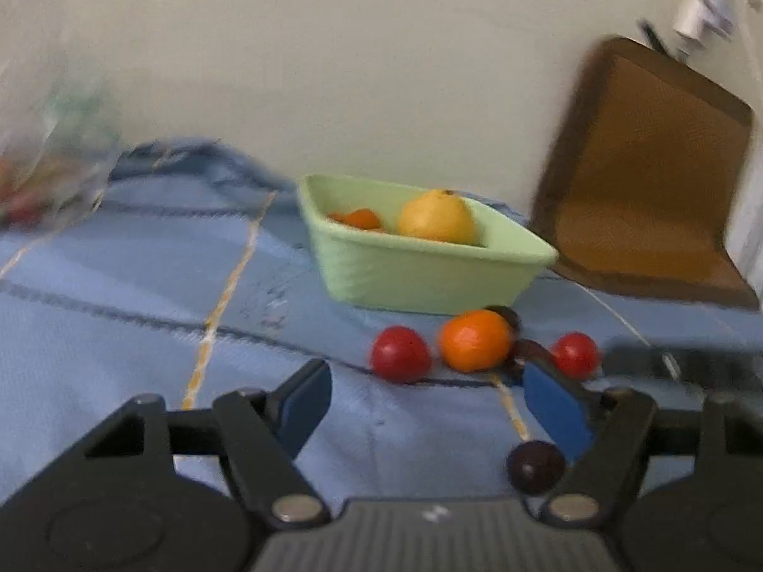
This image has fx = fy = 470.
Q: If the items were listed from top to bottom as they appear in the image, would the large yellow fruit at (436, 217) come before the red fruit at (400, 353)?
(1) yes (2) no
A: (1) yes
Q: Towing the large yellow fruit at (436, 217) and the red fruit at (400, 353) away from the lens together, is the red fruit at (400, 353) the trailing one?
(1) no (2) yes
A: (2) yes
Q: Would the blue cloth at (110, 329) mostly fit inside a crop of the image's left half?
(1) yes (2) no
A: (1) yes
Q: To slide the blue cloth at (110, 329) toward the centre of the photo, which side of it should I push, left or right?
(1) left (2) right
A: (1) left
